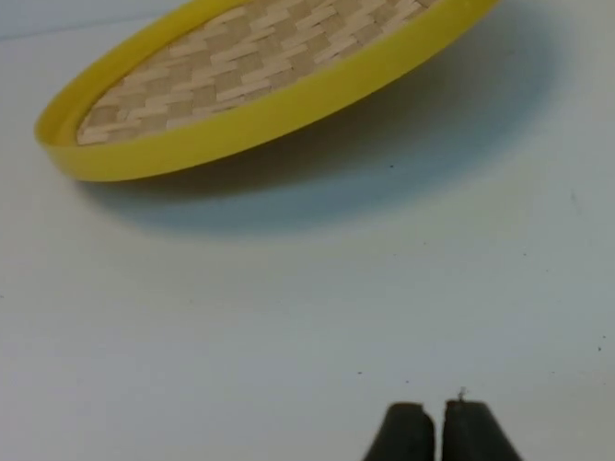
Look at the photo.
**90 centimetres: is the surface at 73,22 farther than that from the camera?
[A] Yes
[B] No**
[B]

**What's the length of the vector from the surface at 47,400 to the surface at 464,266?
[A] 7 centimetres
[B] 16 centimetres
[C] 3 centimetres**
[B]

**From this vantage point, how far off is the surface at 375,286?
[A] 79 centimetres
[B] 51 centimetres
[C] 32 centimetres
[D] 124 centimetres**
[C]

**Let me know the depth of the surface at 440,110.
[A] 41 centimetres
[B] 27 centimetres**
[A]

**Quick one: depth of the surface at 600,443?
[A] 14 centimetres
[B] 46 centimetres
[C] 25 centimetres**
[C]

**Checking: how far is the surface at 533,300 from my camera right now?
[A] 16 centimetres
[B] 30 centimetres**
[B]

